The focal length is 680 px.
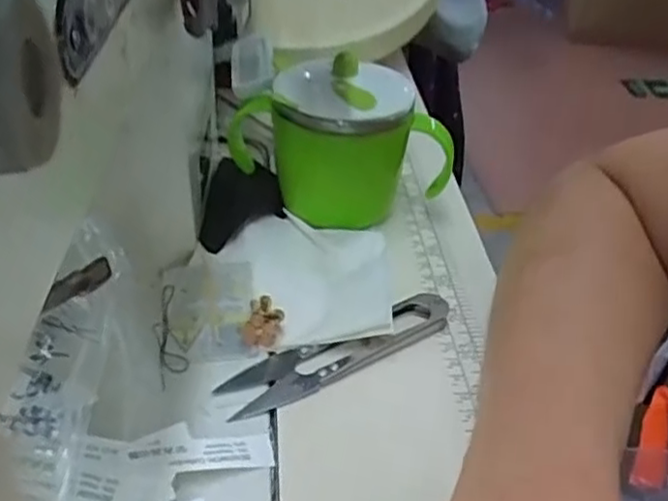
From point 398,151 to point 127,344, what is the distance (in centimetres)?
18.0

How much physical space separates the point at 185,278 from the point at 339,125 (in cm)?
11.2

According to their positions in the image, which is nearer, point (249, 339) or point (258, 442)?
point (258, 442)

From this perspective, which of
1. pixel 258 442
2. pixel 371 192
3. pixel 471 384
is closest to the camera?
pixel 258 442

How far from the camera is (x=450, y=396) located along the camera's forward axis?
0.306 m

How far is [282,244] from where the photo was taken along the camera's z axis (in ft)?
1.258

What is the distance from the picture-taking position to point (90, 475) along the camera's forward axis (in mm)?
249

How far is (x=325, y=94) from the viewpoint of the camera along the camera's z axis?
1.140 feet

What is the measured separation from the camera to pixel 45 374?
0.774 ft

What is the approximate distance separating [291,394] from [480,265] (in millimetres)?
143

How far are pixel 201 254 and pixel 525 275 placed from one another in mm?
169

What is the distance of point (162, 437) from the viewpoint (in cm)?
26.6

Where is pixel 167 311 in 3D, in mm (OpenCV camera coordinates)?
(-81, 30, 330)

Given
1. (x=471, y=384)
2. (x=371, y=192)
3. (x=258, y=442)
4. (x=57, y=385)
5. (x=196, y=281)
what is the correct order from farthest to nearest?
(x=371, y=192)
(x=196, y=281)
(x=471, y=384)
(x=258, y=442)
(x=57, y=385)

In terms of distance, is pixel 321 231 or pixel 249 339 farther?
pixel 321 231

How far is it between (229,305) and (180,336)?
0.102 ft

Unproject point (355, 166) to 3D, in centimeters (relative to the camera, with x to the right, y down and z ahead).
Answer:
(1.2, -4.6, 37.3)

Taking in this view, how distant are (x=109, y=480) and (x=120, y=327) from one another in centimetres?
7.8

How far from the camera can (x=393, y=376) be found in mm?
311

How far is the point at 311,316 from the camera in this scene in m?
0.341

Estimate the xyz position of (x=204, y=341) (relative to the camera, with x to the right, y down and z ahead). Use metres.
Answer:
(-0.061, 0.043, 0.319)

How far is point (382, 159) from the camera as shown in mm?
377

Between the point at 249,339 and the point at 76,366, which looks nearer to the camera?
the point at 76,366
